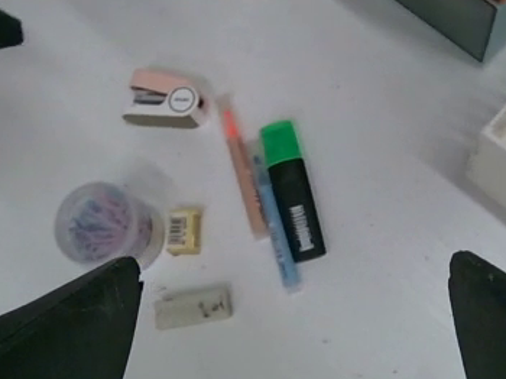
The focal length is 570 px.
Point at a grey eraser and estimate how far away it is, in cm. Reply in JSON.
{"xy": [194, 305], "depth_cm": 40.6}
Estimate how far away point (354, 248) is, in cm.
40.9
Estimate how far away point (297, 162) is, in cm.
41.7
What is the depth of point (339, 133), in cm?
43.3
